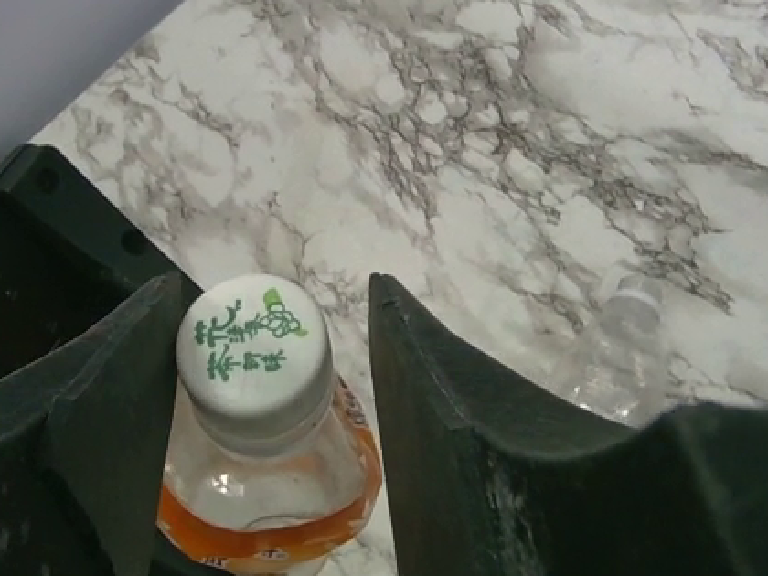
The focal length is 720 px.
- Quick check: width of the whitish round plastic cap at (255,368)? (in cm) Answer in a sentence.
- It measures about 2.7 cm.
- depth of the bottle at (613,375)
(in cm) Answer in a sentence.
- The camera is 46.0 cm from the bottle at (613,375).
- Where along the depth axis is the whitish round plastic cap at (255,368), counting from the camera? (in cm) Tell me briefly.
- Approximately 12.9 cm.
